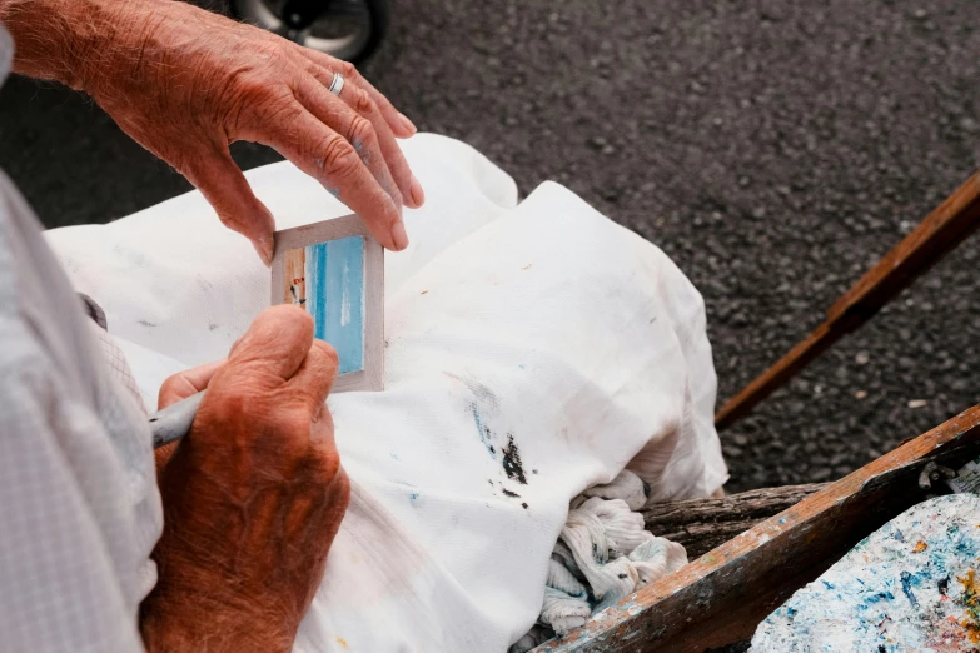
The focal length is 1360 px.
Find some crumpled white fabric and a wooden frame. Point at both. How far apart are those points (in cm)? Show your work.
Crumpled white fabric: at (601, 557), depth: about 84.3 cm
Wooden frame: at (369, 292), depth: about 89.6 cm
Gap in the image plane: about 22.3 cm
Depth gap = 89.6 - 84.3 = 5.3 cm
Straight-line distance = sqrt(gap in the image plane^2 + depth gap^2) = sqrt(22.3^2 + 5.3^2) = 22.9 cm
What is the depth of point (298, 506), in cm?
73.6
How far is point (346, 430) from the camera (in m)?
0.84
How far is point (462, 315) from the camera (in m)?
0.91
